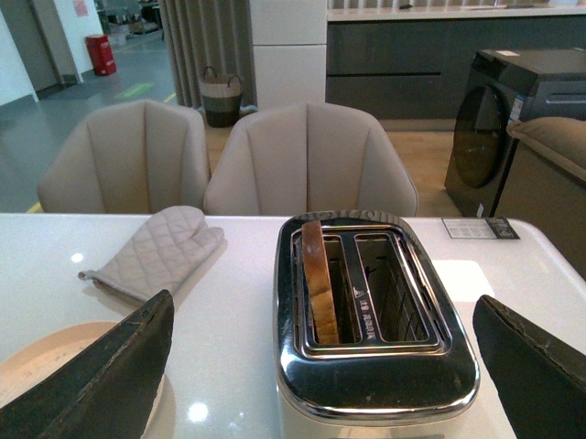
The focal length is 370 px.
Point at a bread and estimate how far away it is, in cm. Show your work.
Position in the image: (318, 279)
Edges: (307, 284), (329, 281)
Size in the image = sqrt((329 - 307)^2 + (284 - 281)^2) = 22 px
True size ≈ 1.9 cm
Depth = focal length * true size / size in the image = 370 * 1.9 / 22 = 32.0 cm
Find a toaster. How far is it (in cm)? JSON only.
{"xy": [374, 365], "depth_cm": 26.1}
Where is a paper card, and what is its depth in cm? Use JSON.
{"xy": [481, 228], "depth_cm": 72.8}
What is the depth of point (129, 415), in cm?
7.8
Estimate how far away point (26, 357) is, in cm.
45.8
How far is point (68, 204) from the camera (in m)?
0.946
